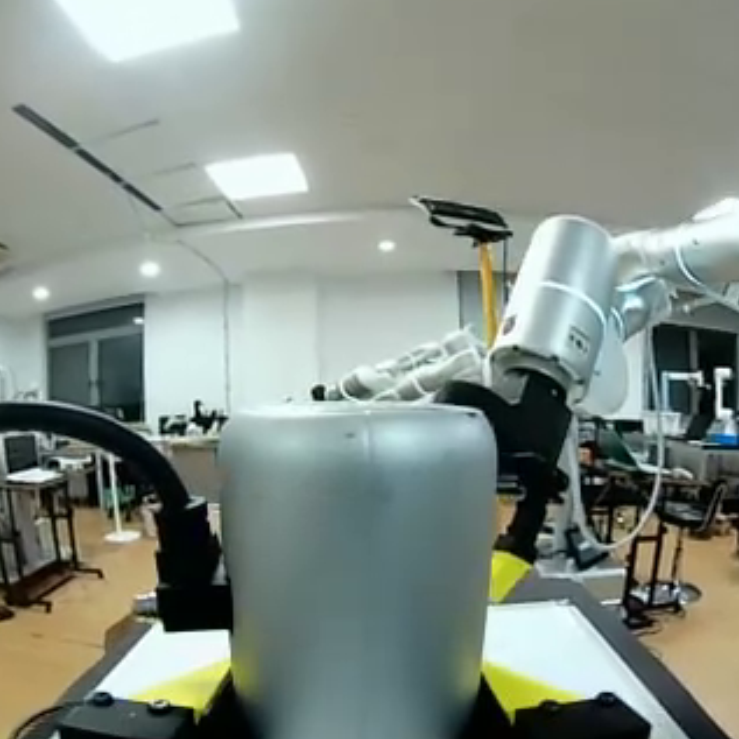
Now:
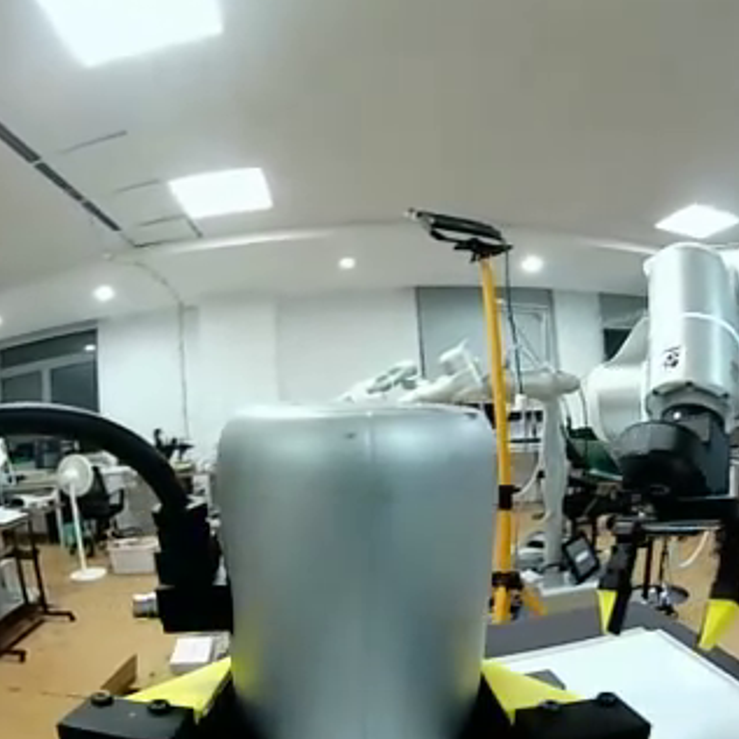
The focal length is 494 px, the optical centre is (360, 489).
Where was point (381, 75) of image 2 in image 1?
[400, 65]
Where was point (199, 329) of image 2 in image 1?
[243, 306]
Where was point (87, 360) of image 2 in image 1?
[134, 332]
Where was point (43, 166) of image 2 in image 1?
[82, 152]
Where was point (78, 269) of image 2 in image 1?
[122, 246]
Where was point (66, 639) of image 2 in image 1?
[92, 594]
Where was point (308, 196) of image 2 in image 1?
[339, 181]
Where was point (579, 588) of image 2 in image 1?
[579, 575]
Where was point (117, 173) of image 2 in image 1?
[154, 158]
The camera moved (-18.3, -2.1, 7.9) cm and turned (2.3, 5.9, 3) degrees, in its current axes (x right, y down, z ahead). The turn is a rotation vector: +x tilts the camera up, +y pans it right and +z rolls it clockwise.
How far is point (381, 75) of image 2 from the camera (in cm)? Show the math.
In image 1: (400, 65)
Lens distortion: too large to triangulate
Depth by eye ~ 164.2 cm
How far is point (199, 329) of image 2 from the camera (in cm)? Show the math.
In image 1: (243, 306)
Lens distortion: too large to triangulate
Depth by eye ~ 492.0 cm
